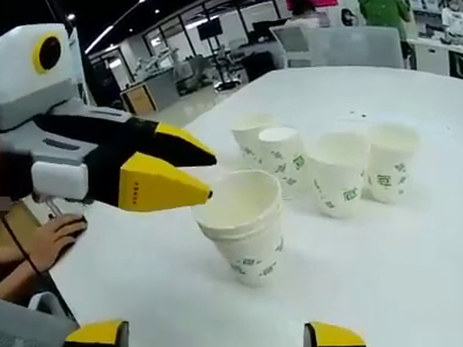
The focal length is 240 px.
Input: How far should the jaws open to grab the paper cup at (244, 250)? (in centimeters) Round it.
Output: 6 centimeters
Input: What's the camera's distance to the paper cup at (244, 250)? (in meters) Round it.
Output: 0.20 meters
